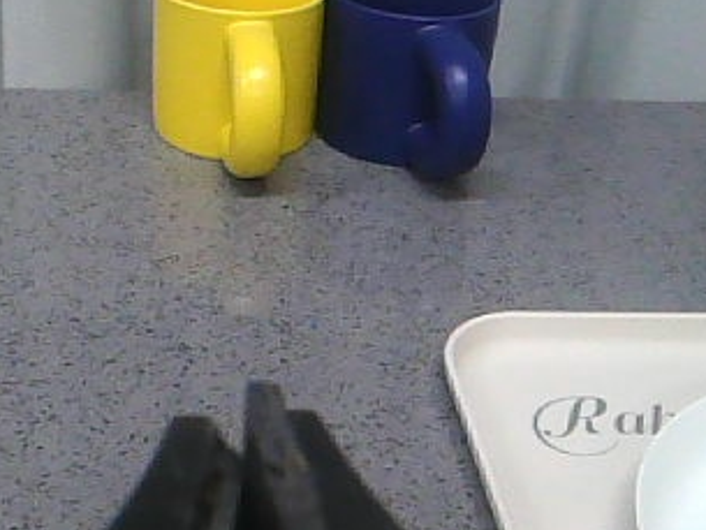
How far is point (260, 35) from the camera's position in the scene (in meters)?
0.536

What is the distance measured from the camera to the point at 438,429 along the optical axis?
0.416 metres

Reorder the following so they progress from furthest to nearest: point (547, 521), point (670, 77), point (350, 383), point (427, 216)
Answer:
point (670, 77) → point (427, 216) → point (350, 383) → point (547, 521)

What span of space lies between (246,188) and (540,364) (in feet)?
0.594

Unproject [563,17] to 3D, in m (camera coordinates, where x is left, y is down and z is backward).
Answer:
(-0.122, -0.145, -0.678)

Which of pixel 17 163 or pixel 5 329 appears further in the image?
pixel 17 163

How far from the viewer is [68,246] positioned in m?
0.499

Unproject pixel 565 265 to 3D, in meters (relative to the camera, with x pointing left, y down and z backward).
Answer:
(-0.095, 0.000, -0.526)

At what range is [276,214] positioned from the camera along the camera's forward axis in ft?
1.773

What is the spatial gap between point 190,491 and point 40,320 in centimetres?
36.5

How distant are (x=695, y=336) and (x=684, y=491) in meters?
0.101

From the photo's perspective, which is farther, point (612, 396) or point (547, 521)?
point (612, 396)

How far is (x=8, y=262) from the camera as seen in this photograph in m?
0.481

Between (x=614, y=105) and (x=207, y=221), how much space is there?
284mm

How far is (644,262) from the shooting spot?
533mm

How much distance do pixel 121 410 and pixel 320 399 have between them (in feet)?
0.241

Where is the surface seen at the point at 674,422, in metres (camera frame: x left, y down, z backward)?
(-0.107, 0.053, -0.397)

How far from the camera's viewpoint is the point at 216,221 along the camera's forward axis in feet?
1.735

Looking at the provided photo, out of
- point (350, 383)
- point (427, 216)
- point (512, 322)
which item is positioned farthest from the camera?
point (427, 216)

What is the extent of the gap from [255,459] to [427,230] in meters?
0.434

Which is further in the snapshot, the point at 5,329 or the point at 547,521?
the point at 5,329

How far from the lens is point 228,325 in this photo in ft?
1.506

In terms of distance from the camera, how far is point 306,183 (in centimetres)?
56.8
